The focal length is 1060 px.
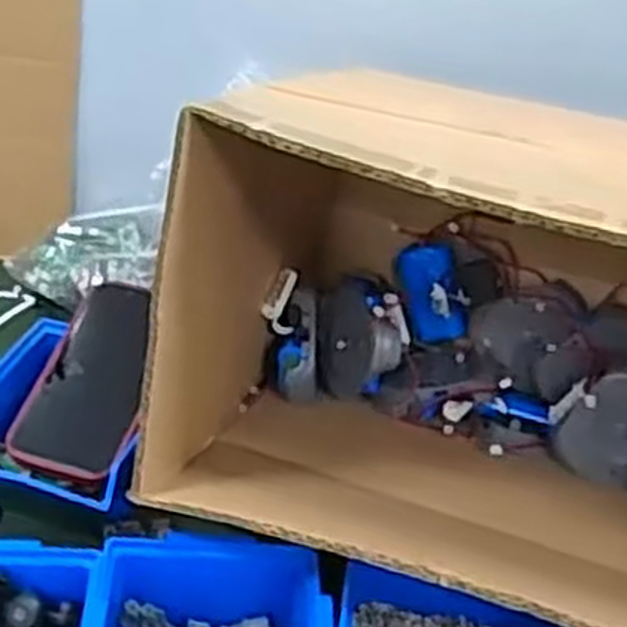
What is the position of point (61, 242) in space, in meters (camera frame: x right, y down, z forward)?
(-0.208, -0.059, 0.865)

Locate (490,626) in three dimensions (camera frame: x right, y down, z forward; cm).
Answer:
(9.7, 17.3, 60.7)

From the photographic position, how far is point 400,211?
0.761m

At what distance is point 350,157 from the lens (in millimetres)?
487

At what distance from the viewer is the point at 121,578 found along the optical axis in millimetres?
590

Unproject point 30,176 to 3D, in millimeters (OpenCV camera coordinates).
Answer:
(-235, -113, 864)

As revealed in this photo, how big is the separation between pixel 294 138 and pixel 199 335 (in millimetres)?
150

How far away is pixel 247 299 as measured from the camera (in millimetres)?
684

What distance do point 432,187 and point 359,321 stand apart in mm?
272

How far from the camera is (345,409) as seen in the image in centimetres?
73.3

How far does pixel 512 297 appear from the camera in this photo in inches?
29.73

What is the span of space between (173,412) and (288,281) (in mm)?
166

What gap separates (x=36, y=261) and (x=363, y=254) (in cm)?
28.1

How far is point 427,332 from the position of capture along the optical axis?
776 mm

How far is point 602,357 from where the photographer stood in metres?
0.711

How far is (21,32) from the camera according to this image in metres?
0.800

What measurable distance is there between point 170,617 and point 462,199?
290mm
